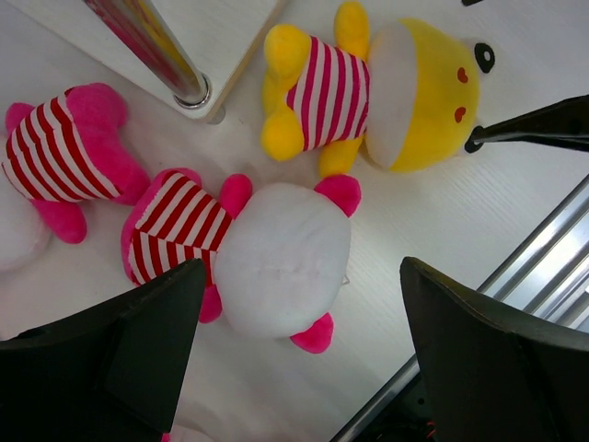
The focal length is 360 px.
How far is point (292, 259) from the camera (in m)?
0.260
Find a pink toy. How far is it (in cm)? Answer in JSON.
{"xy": [68, 158], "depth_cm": 26.1}
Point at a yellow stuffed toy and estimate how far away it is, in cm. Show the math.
Location: (399, 91)
Endpoints: (266, 69), (472, 126)
Size in pixels = √((472 − 266)² + (126 − 69)²) = 214 px
Physical size ≈ 16.5 cm
Distance from the camera = focal length × physical size / size in pixels = 360 × 16.5 / 214 = 27.8 cm
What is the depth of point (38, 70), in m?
0.337
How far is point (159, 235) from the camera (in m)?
0.262
